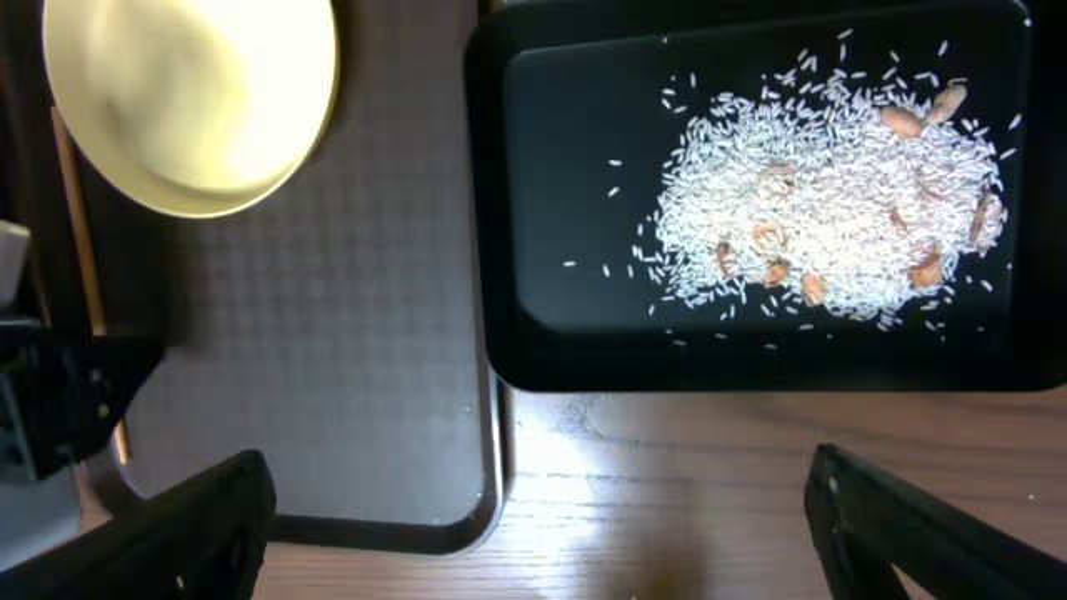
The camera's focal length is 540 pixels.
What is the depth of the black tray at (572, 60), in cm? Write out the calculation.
Real size: about 27.1 cm
Edges: (476, 197), (1038, 194)
Size in the image = sqrt((1038 - 476)^2 + (197 - 194)^2) = 562 px
Distance = focal length * real size / size in the image = 540 * 27.1 / 562 = 26.0 cm
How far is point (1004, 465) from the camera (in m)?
0.279
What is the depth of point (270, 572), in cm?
37.3
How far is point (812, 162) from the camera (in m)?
0.268
